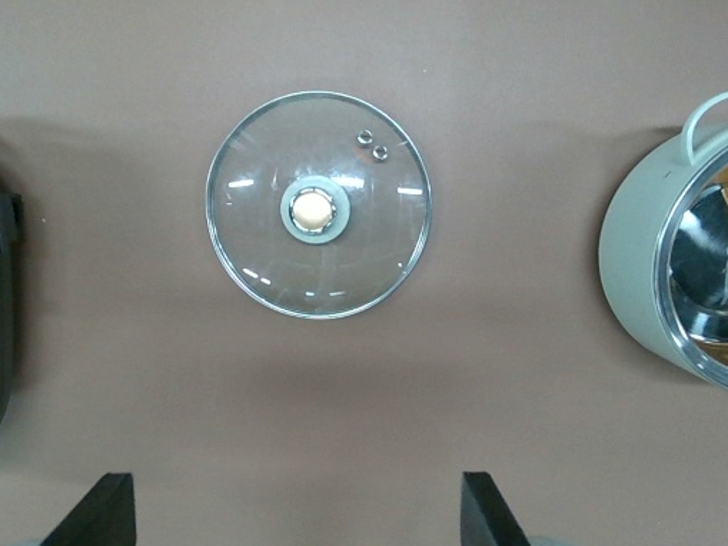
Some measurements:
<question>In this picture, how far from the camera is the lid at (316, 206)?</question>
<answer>0.574 meters</answer>
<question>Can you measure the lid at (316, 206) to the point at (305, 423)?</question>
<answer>0.247 meters</answer>
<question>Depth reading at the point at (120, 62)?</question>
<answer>0.563 meters</answer>
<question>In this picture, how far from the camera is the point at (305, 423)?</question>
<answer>0.627 meters</answer>
